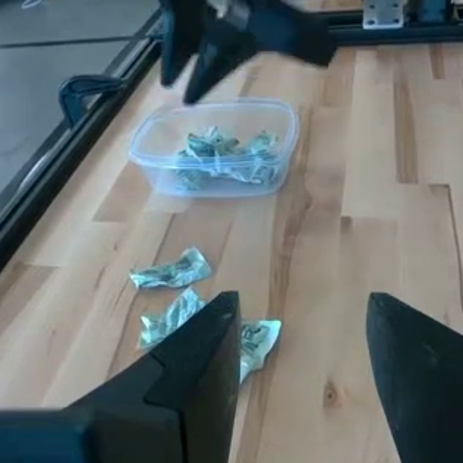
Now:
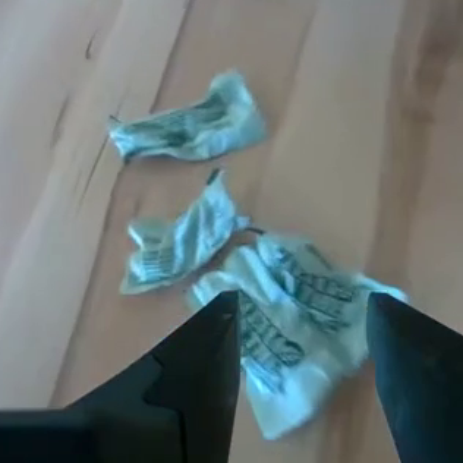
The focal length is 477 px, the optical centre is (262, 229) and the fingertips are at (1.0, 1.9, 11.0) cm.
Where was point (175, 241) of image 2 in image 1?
[166, 318]
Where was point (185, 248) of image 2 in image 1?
[172, 320]
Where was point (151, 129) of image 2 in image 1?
[153, 273]
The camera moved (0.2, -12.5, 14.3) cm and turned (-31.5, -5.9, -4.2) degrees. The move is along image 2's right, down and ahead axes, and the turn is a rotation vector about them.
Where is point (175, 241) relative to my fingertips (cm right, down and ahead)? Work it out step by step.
In image 1: (166, 318)
Lens distortion: small
Corrected for the turn = (166, 318) rotated by (31.5, 5.9, 4.2) degrees = (217, 41)
Disparity in y = 41 − 241 = -200 px
Pixels from centre = 41 − 229 = -188 px
Depth = (focal length × move down − pixels from centre × move ahead) ÷ disparity = (477 × (-12.5) − (-188) × 14.3) ÷ (-200) = (-5962.5 − (-2688.4)) ÷ (-200) = -3274.1 ÷ (-200) = 16.4 cm
Right of the camera = (x − centre x) × depth ÷ focal length = (175 − 262) × 16.4 ÷ 477 = -3.0 cm
Down from the camera = (y − centre y) × depth ÷ focal length = (241 − 229) × 16.4 ÷ 477 = 0.4 cm
From the fingertips = (right, down, depth) − fingertips = (-3.0, 0.4, 16.4) − (1.0, 1.9, 11.0) = (-4.0, -1.5, 5.4) cm
Is that point where the fingertips would close? no
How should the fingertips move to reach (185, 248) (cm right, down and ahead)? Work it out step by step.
In image 1: (172, 320)
Lens distortion: small
Corrected for the turn = (172, 320) rotated by (31.5, 5.9, 4.2) degrees = (223, 44)
Disparity in y = 44 − 248 = -204 px
Pixels from centre = 44 − 229 = -185 px
Depth = (focal length × move down − pixels from centre × move ahead) ÷ disparity = (477 × (-12.5) − (-185) × 14.3) ÷ (-204) = (-5962.5 − (-2645.5)) ÷ (-204) = -3317 ÷ (-204) = 16.3 cm
Right of the camera = (x − centre x) × depth ÷ focal length = (185 − 262) × 16.3 ÷ 477 = -2.6 cm
Down from the camera = (y − centre y) × depth ÷ focal length = (248 − 229) × 16.3 ÷ 477 = 0.6 cm
From the fingertips = (right, down, depth) − fingertips = (-2.6, 0.6, 16.3) − (1.0, 1.9, 11.0) = (-3.6, -1.3, 5.3) cm
Is that point where the fingertips would close? no
